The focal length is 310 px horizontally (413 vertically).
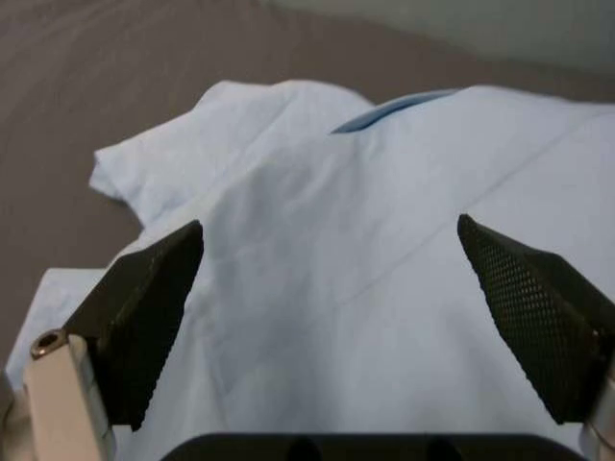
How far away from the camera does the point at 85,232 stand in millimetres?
347

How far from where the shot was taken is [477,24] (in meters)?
0.44

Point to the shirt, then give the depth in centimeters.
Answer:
[365, 288], 22.4 centimeters

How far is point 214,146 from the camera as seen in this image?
334 millimetres

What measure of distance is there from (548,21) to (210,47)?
0.46 metres

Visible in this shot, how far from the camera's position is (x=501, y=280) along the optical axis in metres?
0.10

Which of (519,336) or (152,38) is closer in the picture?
(519,336)

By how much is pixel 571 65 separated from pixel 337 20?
31.1 centimetres

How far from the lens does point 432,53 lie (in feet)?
1.36

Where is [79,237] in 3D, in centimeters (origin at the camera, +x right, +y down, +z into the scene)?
(-25.1, 0.6, 34.6)

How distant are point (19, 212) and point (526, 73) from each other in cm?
62.3

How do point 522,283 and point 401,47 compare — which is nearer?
point 522,283

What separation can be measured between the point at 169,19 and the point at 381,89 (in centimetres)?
38.0

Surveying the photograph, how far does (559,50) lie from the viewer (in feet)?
1.31

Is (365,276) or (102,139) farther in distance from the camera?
(102,139)

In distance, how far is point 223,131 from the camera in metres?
0.34

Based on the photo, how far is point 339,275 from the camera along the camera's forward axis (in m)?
0.23

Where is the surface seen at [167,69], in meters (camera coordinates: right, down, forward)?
(-0.202, -0.179, 0.461)
